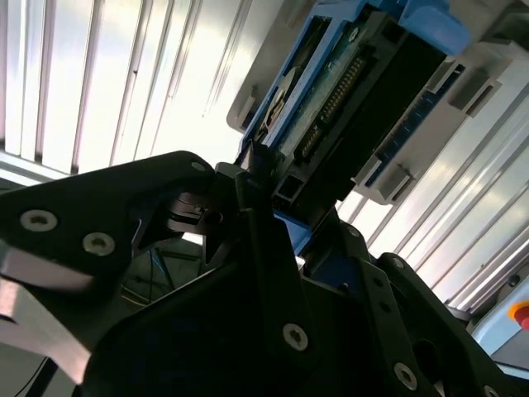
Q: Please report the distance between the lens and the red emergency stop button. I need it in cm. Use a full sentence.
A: Along the camera's viewing axis, the red emergency stop button is 40.7 centimeters out.
